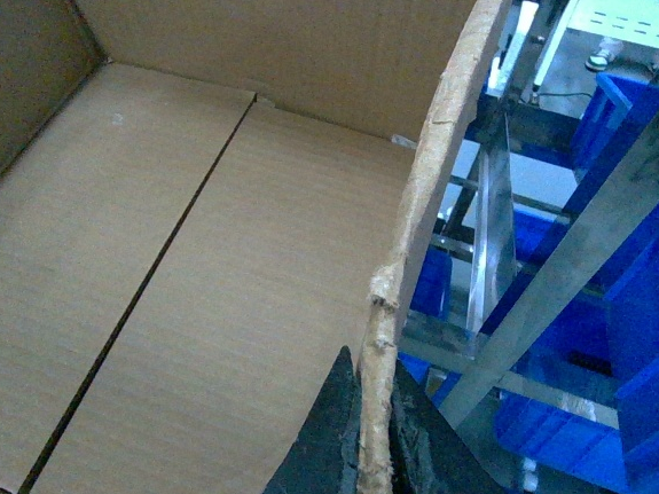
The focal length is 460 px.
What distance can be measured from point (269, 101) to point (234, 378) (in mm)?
209

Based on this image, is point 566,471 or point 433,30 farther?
point 566,471

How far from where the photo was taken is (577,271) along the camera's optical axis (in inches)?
14.60

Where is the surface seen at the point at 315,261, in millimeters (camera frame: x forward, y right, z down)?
(291, -9, 9)

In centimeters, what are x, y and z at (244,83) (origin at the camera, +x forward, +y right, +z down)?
(34.6, -6.4, -12.4)

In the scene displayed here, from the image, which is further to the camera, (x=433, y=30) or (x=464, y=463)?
(x=433, y=30)

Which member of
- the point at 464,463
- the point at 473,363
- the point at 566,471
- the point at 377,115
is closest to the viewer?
the point at 464,463

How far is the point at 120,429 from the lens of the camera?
0.24 meters

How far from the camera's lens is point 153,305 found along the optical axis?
271 mm

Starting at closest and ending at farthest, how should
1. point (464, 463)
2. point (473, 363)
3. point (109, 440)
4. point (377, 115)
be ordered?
point (464, 463) < point (109, 440) < point (377, 115) < point (473, 363)

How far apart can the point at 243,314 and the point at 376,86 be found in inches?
6.65

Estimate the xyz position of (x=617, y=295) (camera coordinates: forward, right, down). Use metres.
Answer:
(0.519, 0.324, 0.054)

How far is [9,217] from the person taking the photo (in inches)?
11.65

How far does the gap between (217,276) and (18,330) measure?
11.5 cm

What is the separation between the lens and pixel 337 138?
0.34m

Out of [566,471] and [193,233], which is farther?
[566,471]

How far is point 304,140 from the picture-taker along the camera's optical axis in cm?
33.7

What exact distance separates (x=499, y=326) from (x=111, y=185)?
377 millimetres

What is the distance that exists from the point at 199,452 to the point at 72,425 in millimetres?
69

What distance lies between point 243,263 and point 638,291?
0.42 metres

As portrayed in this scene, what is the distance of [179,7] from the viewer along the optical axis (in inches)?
12.13

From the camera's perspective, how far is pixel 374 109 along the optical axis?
319 mm

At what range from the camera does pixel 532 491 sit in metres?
0.83
